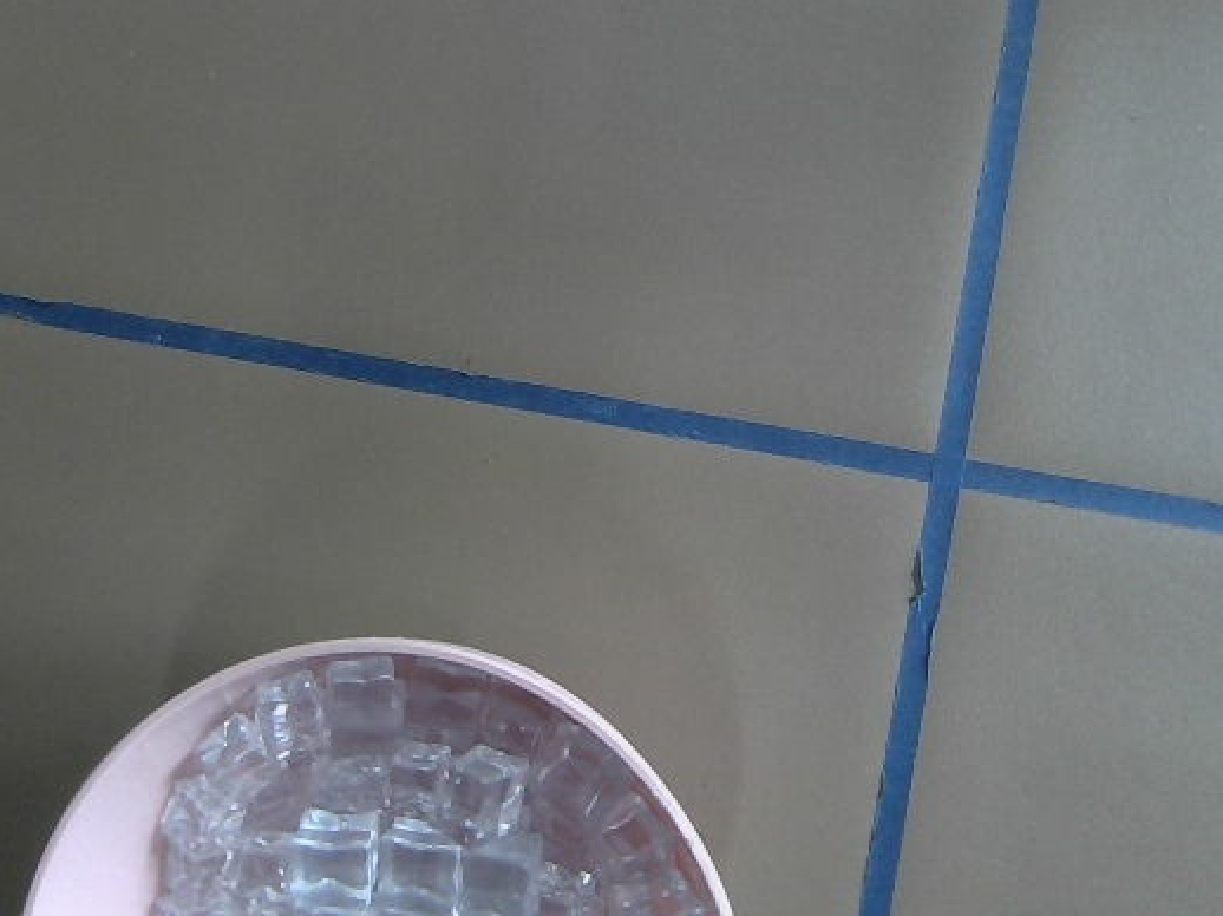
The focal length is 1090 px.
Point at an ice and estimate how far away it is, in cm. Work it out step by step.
Position in the image: (499, 869)
Edge pixels: (461, 874), (537, 874)
Span in the image = 537 − 461 = 76 px
True span ≈ 2.3 cm
Depth = focal length × true span ÷ span in the image = 1090 × 2.3 ÷ 76 = 33.0 cm
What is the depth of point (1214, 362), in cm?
37.6
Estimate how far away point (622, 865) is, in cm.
33.2
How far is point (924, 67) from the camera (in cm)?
39.0
